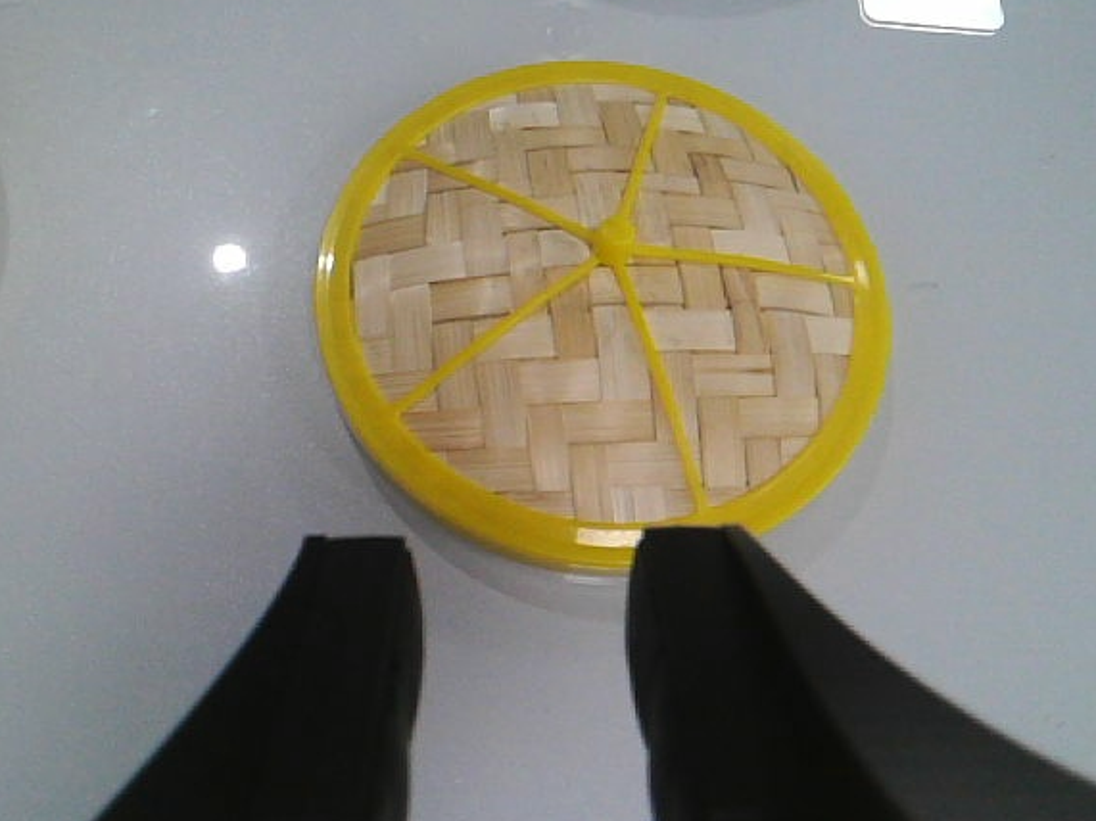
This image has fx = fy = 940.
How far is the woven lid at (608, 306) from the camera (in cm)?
37.3
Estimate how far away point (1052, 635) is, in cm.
33.9
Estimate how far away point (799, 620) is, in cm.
8.8
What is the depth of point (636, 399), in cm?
33.4
